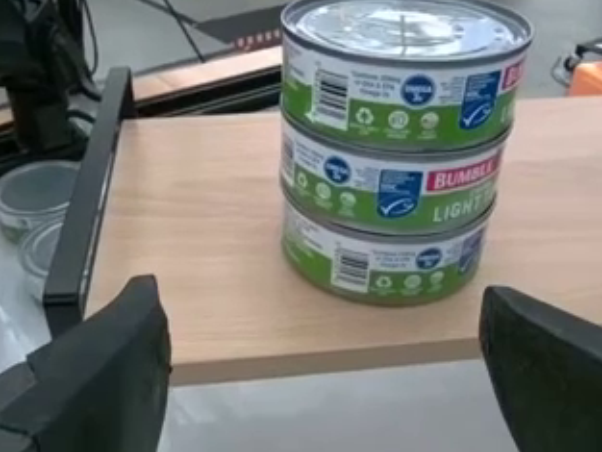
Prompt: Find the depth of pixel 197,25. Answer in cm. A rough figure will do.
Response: Maybe 366cm.

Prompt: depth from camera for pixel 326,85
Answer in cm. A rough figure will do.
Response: The depth is 20cm.

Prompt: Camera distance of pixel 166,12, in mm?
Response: About 3858mm from the camera.

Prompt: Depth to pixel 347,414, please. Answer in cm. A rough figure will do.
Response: About 39cm from the camera.

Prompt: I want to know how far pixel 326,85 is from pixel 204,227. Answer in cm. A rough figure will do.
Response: 11cm or so.

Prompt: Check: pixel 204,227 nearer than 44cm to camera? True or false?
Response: true

